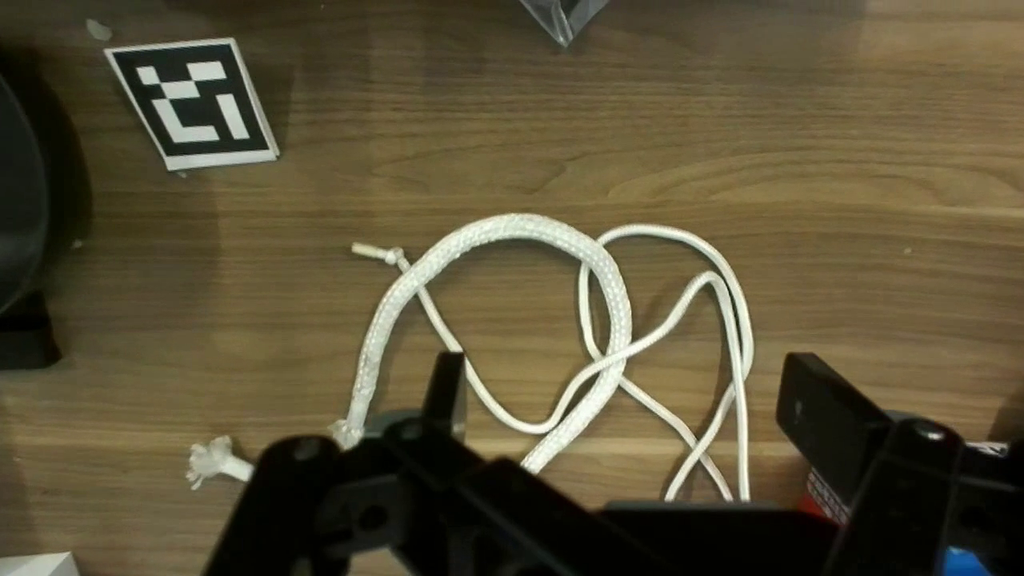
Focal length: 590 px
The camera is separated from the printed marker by 314 mm.
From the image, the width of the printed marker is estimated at 65 mm.
